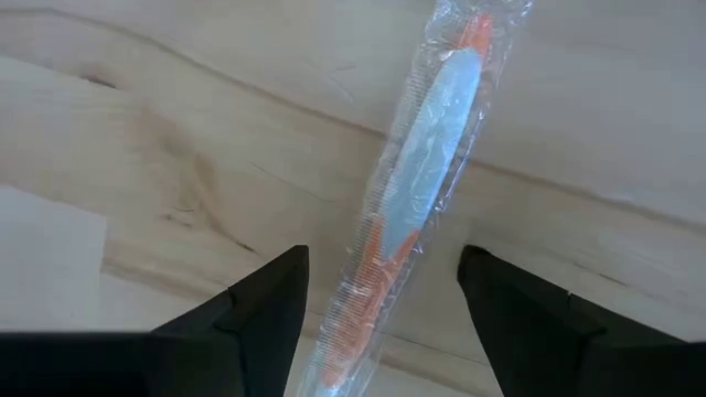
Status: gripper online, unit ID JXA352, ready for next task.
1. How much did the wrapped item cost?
I can't tell its price from the photo.
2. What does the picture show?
A long, thin orange and light blue item in a clear plastic wrapper lies on a wooden surface between two black gripper fingers.
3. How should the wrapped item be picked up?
Close the jaws gently across its narrow width so the thin plastic wrapper doesn't tear.
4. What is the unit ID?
JXA352
5. What translation, sideways and vertical only, points the jaws at the point located at x=425, y=178 in inches?
right by 0.4; up by 1.0
